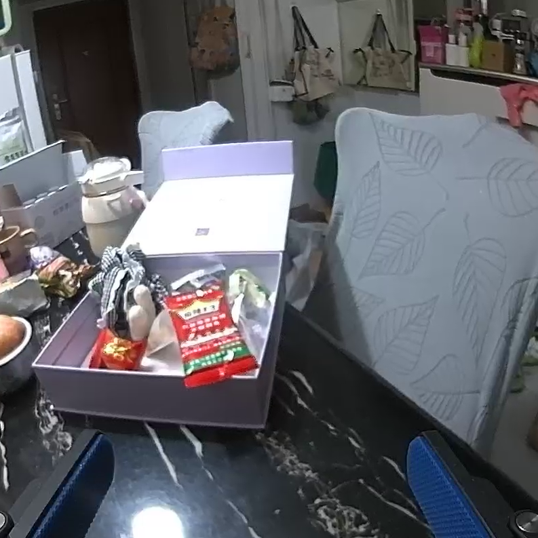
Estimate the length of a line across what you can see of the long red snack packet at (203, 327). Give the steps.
Real size ≈ 5.3 cm
Edges: (175, 335), (233, 320)
Size in pixels = √((233 - 175)² + (335 - 320)²) = 60 px
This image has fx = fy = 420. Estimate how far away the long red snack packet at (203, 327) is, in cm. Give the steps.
Depth = focal length · real size / size in pixels = 420 · 5.3 / 60 = 37.1 cm
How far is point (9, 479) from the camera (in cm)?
31.2
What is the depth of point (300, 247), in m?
1.97
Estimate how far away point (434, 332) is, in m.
0.57
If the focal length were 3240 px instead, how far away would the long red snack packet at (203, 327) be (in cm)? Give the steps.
Depth = focal length · real size / size in pixels = 3240 · 5.3 / 60 = 286.2 cm
